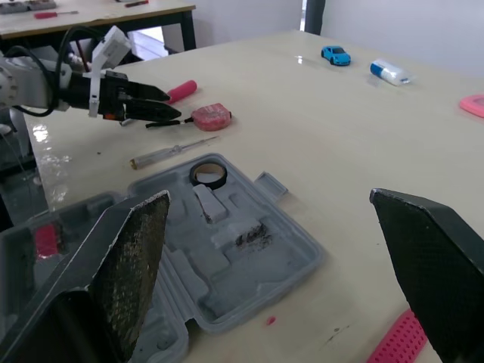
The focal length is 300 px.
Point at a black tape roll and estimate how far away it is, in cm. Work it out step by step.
Location: (206, 166)
Opposite edges: (190, 170), (226, 178)
Size in the image = sqrt((226 - 190)^2 + (178 - 170)^2) = 37 px
Real size ≈ 4.5 cm
Depth = focal length * real size / size in the image = 300 * 4.5 / 37 = 36.5 cm
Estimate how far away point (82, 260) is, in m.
0.059
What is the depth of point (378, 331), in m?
0.215
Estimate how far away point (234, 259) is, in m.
0.261
